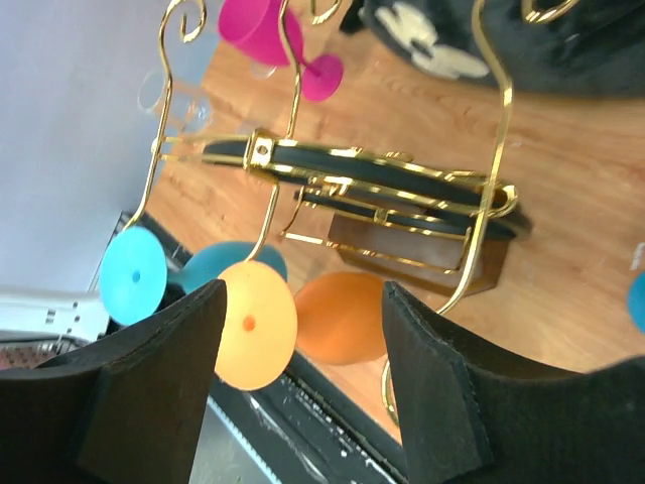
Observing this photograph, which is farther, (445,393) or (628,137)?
(628,137)

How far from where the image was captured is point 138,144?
30.61 inches

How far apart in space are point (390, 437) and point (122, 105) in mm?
709

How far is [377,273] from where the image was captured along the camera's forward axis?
488mm

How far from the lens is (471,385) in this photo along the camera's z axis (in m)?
0.064

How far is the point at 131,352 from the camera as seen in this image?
0.266ft

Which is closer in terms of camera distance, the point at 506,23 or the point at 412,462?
the point at 412,462

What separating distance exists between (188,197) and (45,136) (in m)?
0.254

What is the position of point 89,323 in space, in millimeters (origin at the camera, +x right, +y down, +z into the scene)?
(-308, 112, 520)

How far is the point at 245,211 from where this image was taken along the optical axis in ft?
2.066

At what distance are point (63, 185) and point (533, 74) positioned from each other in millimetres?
761

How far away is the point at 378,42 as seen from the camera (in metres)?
0.538

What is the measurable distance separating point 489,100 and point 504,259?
0.600 feet

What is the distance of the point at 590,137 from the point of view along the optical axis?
0.384 meters

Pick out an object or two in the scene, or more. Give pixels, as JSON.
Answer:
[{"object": "orange glass", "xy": [338, 318]}]

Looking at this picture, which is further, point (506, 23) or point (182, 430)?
point (506, 23)

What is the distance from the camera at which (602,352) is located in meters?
0.354

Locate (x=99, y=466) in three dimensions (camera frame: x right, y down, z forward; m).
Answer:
(-0.039, 0.040, 0.068)
